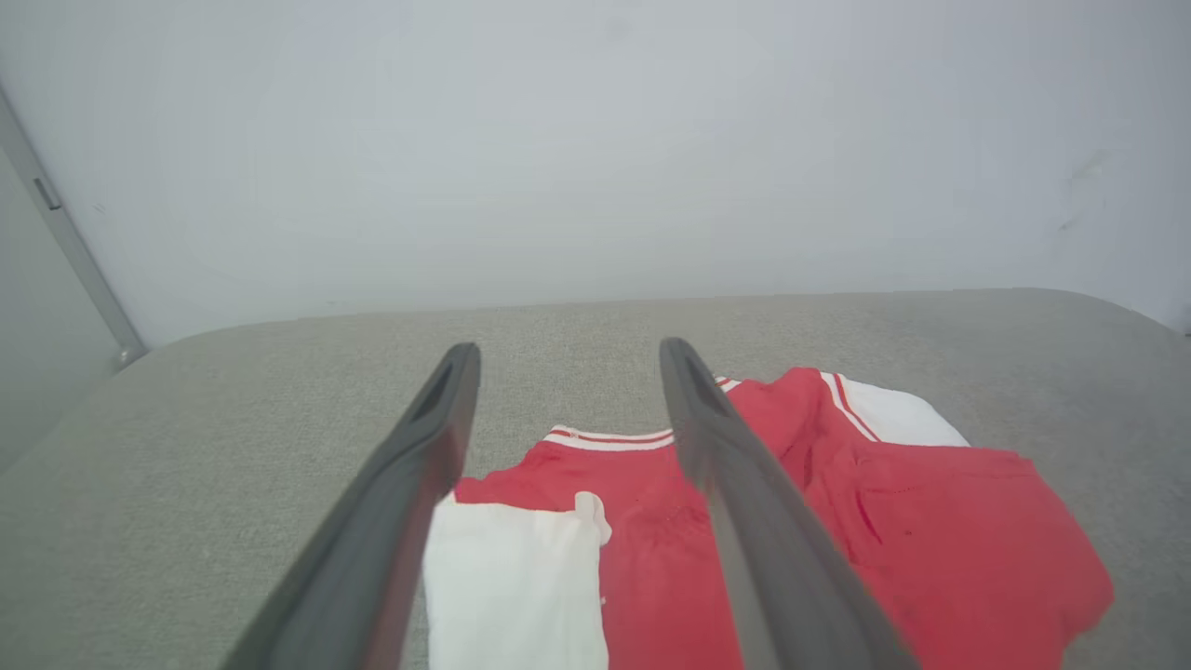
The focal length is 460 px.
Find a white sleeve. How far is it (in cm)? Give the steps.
Position in the image: (895, 417)
Opposite edges: (834, 401), (961, 435)
Span in the image = sqrt((961 - 834)**2 + (435 - 401)**2) = 131 px
Actual span ~ 9.0 cm
Distance from the camera = focal length * actual span / span in the image = 460 * 9.0 / 131 = 31.6 cm
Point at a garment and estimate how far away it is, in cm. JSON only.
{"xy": [956, 533], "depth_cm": 20.6}
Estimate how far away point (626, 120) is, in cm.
53.9
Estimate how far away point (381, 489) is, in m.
0.07
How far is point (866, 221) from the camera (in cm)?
64.5
